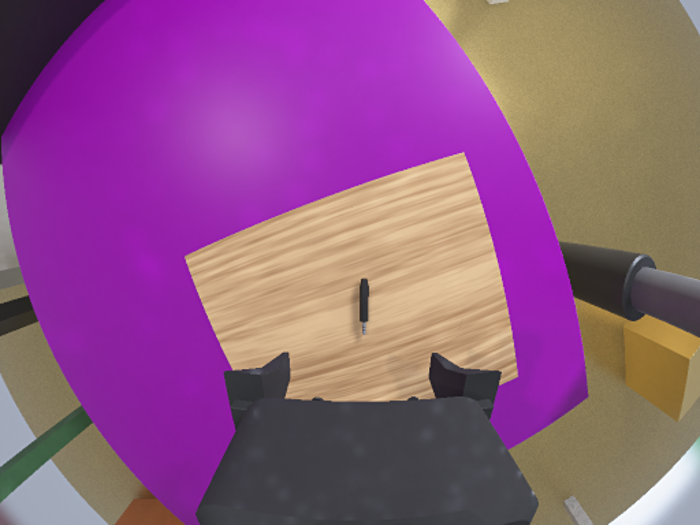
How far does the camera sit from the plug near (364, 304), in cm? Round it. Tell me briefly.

About 27 cm.

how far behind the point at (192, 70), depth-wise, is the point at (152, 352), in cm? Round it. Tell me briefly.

The point at (152, 352) is farther by 5 cm.

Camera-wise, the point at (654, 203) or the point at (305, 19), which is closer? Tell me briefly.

The point at (305, 19), I think.

